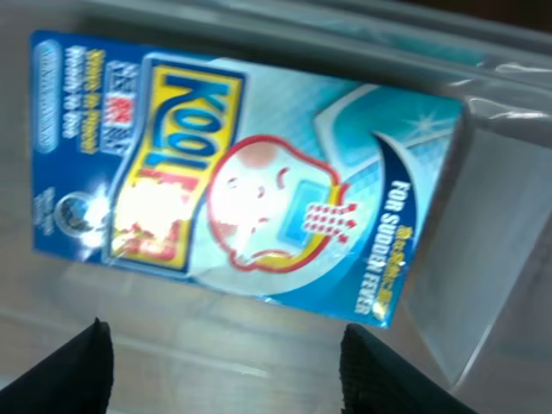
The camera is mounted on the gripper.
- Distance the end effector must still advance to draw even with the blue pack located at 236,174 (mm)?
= 79
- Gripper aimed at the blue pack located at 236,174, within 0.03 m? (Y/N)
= Y
